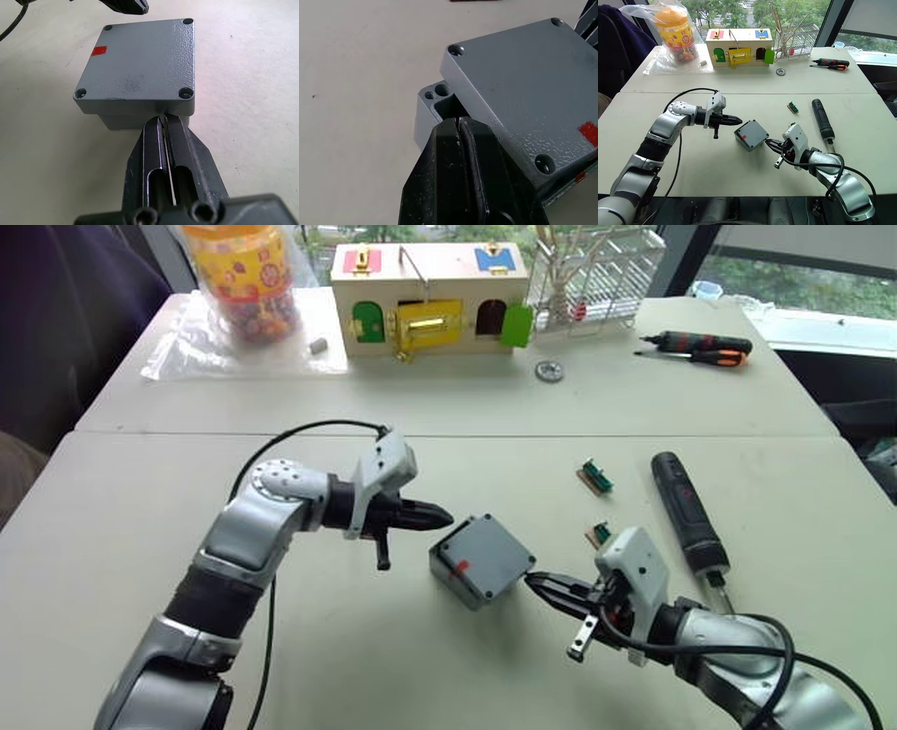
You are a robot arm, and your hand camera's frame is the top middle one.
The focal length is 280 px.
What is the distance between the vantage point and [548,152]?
9.8 cm

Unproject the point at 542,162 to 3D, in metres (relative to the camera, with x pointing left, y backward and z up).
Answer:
(-0.033, -0.098, -0.017)

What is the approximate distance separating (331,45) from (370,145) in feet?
0.269

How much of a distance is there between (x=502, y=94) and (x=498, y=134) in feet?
0.054

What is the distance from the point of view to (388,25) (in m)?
0.207

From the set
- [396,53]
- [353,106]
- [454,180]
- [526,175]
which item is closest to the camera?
[454,180]

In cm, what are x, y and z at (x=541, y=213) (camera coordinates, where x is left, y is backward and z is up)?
(-2.0, -6.3, -2.2)

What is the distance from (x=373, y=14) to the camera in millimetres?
211

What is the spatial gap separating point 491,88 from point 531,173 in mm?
36

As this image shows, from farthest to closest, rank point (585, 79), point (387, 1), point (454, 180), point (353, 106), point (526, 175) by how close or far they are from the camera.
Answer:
point (387, 1)
point (353, 106)
point (585, 79)
point (526, 175)
point (454, 180)

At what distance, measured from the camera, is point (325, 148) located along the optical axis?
14.3 cm

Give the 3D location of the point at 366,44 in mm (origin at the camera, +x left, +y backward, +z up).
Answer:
(58, -191, 49)

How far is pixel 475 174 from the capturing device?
0.220 ft

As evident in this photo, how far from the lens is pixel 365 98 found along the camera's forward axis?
16.6 centimetres

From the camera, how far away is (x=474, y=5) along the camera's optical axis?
0.795 ft

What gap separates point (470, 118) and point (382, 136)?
0.070 m

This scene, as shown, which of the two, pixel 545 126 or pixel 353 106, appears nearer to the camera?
pixel 545 126

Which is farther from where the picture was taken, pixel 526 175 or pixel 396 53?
pixel 396 53

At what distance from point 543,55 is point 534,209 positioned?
0.276 feet

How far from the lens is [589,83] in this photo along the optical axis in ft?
0.401

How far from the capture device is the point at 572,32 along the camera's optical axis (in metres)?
0.142

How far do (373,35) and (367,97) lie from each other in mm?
57

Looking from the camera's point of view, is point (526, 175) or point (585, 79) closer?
point (526, 175)
